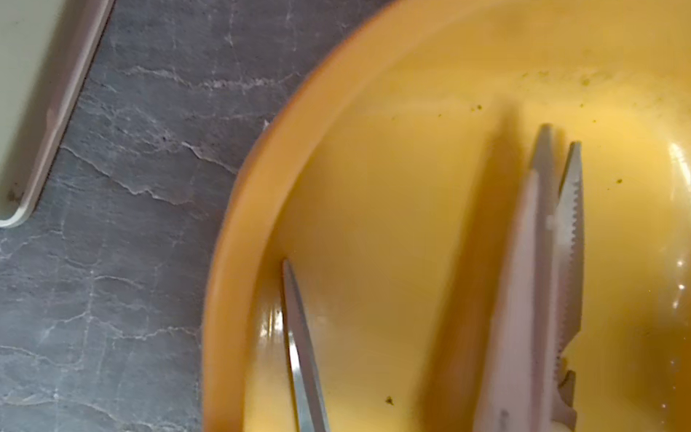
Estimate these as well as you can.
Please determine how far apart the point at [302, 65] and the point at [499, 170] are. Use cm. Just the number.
8.4
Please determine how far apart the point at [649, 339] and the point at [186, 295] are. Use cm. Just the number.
15.2
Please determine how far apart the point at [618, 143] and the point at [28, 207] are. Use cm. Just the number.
18.6
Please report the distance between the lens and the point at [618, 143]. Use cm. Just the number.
16.4
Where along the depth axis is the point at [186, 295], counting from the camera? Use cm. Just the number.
17.5
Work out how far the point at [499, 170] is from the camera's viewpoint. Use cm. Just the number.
15.5
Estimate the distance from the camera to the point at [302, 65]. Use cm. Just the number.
19.6
